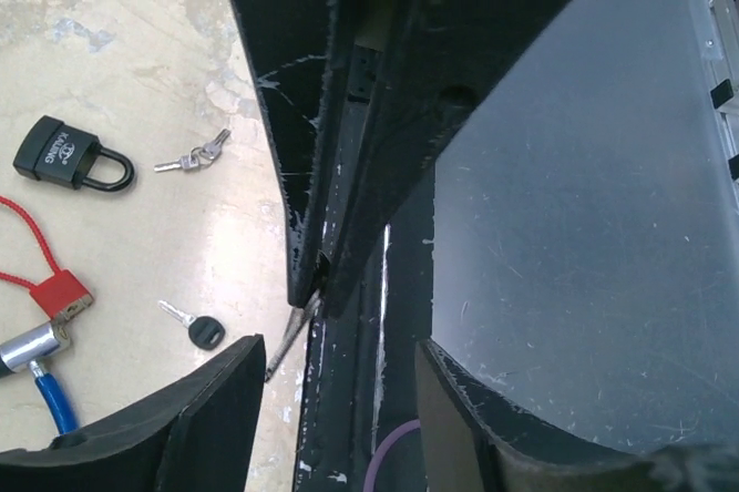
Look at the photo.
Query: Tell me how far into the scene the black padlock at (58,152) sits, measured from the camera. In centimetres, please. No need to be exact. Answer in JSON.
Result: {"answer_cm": 41}
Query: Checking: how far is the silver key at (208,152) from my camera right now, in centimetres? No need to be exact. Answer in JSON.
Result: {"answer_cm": 46}
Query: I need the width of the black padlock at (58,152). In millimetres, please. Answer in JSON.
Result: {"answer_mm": 52}
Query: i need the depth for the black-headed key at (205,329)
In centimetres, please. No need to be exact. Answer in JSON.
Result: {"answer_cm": 40}
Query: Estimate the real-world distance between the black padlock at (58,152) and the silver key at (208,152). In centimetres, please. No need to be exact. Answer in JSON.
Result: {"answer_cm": 13}
